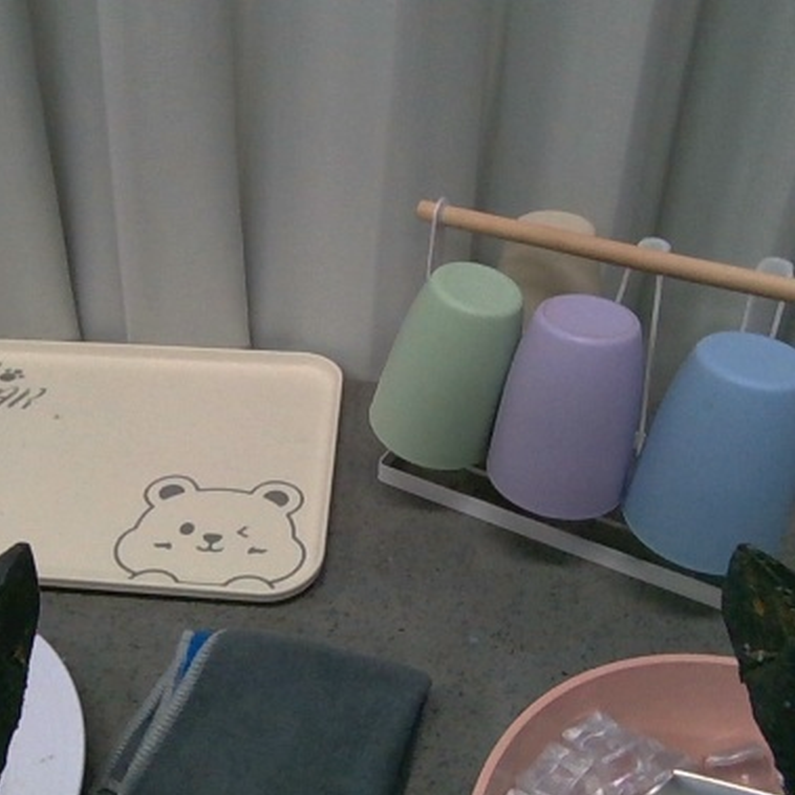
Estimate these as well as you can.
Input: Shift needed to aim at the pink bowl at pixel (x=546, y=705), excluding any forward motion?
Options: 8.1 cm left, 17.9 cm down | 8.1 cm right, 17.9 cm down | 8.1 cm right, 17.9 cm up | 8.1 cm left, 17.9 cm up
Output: 8.1 cm right, 17.9 cm down
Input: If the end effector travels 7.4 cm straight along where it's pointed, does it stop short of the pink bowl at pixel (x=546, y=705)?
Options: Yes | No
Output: Yes
